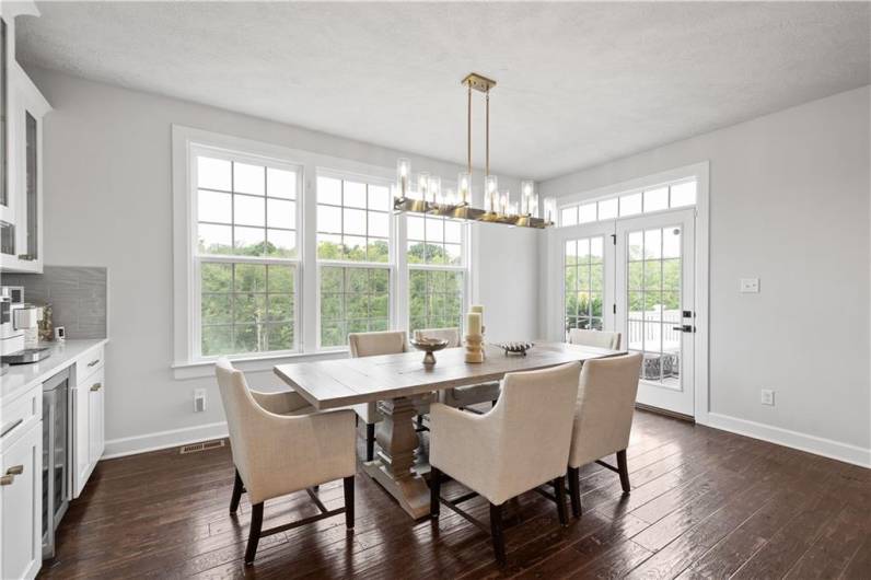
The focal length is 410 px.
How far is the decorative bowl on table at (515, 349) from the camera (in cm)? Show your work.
Edges: (496, 345), (534, 345)
Actual size ≈ 28.2 cm
Size in pixels = 534 - 496 = 38 px
Depth = focal length × actual size / size in pixels = 410 × 28.2 / 38 = 304.3 cm
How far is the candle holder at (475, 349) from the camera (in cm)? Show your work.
Edges: (473, 334), (474, 363)
Actual size ≈ 19.1 cm
Size in pixels = √((474 - 473)² + (363 - 334)²) = 29 px
Depth = focal length × actual size / size in pixels = 410 × 19.1 / 29 = 270.0 cm
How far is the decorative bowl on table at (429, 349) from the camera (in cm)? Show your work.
Edges: (411, 343), (448, 343)
Actual size ≈ 23.2 cm
Size in pixels = 448 - 411 = 37 px
Depth = focal length × actual size / size in pixels = 410 × 23.2 / 37 = 257.1 cm
